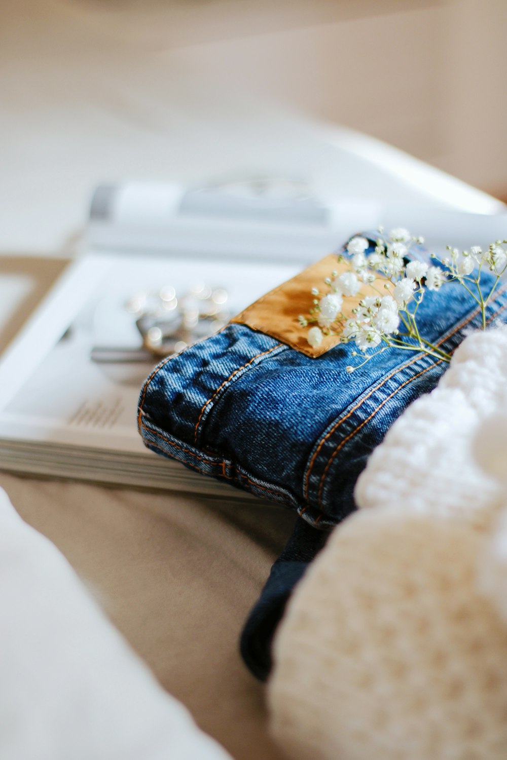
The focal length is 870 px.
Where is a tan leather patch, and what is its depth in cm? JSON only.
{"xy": [295, 304], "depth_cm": 44.0}
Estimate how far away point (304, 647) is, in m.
0.300
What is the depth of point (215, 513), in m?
0.432
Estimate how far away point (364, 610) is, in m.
0.298
